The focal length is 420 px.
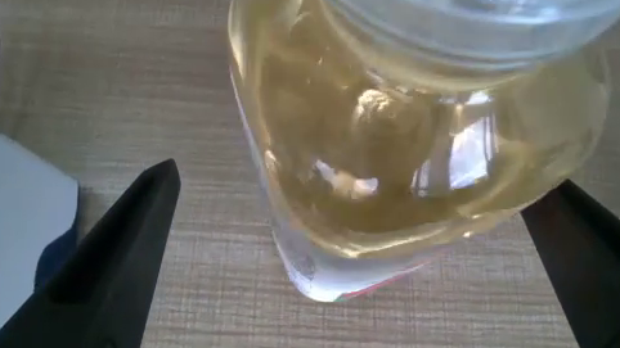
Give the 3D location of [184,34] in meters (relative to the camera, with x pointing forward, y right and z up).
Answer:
(0.232, -0.068, 0.076)

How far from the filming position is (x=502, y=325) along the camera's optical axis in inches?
7.47

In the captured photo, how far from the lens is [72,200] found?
0.187 metres

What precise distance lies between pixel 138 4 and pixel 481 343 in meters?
0.250

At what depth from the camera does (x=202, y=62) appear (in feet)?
0.744

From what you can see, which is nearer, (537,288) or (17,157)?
(17,157)

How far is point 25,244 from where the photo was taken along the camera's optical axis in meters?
0.150

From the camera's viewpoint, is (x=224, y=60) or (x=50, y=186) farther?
(x=224, y=60)

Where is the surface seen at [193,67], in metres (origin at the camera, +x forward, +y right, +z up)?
(0.226, -0.062, 0.057)

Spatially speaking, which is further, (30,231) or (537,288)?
(537,288)

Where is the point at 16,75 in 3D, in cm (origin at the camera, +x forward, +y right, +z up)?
(21.9, -15.3, 5.2)

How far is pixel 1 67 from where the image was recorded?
0.723 ft

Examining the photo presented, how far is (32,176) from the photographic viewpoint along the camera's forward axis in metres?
0.161

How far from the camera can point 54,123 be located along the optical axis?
0.211 metres

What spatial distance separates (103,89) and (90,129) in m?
0.023

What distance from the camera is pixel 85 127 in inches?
8.32

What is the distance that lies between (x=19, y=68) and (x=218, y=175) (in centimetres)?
12.2

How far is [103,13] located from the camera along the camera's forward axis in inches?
9.27

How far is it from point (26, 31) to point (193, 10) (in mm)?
91

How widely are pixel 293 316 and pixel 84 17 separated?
0.197 meters
